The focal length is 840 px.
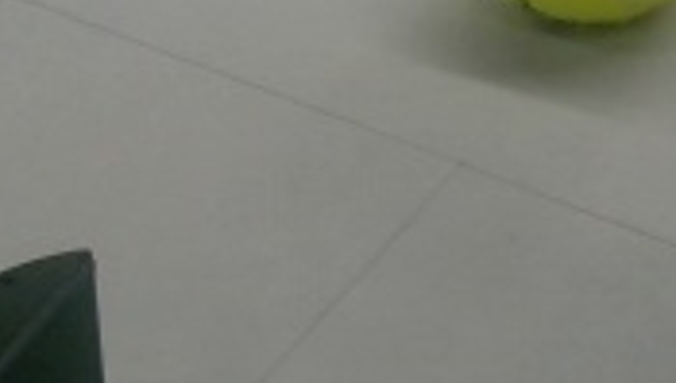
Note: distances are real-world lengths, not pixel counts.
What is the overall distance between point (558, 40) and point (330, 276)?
9.1 cm

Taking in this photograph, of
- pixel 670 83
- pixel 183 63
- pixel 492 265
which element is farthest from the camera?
pixel 183 63

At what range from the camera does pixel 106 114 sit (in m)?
0.21

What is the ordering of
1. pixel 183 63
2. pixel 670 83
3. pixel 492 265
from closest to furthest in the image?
pixel 492 265 → pixel 670 83 → pixel 183 63

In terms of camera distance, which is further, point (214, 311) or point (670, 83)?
point (670, 83)

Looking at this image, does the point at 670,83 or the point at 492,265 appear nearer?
the point at 492,265

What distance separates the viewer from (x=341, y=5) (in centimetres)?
23.7

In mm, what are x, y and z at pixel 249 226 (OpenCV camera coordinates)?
(-19, 8, 179)

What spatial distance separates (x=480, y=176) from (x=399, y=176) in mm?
17

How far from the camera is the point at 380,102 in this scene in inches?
8.00

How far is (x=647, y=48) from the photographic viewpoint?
0.671 feet

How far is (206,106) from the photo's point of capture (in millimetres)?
212

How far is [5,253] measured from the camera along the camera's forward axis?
18.3 centimetres

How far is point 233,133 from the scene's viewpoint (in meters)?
0.20

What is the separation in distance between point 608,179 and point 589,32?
5.3 cm

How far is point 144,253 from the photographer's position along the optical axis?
0.581ft

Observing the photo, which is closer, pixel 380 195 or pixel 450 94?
pixel 380 195

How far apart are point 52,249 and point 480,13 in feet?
0.41

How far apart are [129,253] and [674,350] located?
4.29 inches

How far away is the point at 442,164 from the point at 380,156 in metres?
0.01

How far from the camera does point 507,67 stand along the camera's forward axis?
0.21m

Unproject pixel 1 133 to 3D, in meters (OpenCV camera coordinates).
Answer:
(-0.085, -0.014, 0.215)

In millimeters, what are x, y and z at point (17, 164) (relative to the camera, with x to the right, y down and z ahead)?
(-78, -6, 205)
